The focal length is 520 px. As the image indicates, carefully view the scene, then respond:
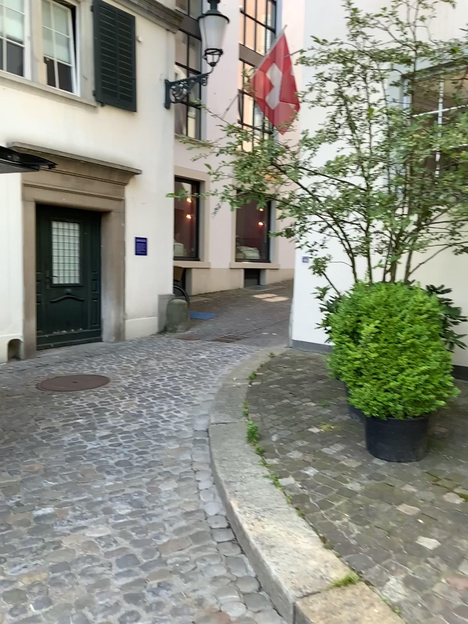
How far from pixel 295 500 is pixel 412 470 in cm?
78

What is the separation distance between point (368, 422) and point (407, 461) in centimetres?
35

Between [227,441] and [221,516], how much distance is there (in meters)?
0.87

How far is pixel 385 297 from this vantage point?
3.13 metres

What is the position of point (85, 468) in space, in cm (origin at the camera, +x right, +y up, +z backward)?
(-94, -99, -327)

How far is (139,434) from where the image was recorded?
388 centimetres

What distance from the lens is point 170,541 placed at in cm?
247

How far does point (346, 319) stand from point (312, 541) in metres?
1.37

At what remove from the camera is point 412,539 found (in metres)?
2.31

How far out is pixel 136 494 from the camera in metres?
2.94

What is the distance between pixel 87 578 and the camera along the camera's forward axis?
2.18m

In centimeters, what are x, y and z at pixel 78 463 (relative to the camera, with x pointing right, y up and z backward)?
(-101, -98, -334)

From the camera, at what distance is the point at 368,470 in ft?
9.88

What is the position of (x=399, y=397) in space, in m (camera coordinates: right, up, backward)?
(0.97, -0.51, -3.05)

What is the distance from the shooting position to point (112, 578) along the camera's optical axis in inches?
86.2

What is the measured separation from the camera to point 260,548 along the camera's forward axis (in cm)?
231
